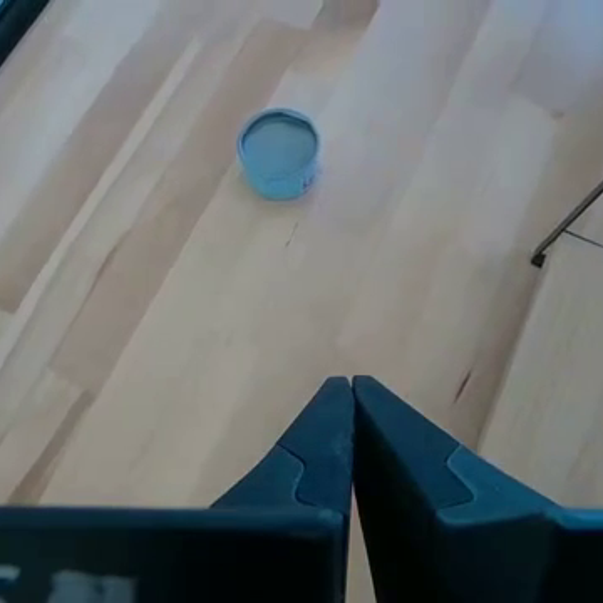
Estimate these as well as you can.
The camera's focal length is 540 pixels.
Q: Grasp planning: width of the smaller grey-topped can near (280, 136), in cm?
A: 6.2 cm
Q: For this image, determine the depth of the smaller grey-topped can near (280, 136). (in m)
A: 0.431 m
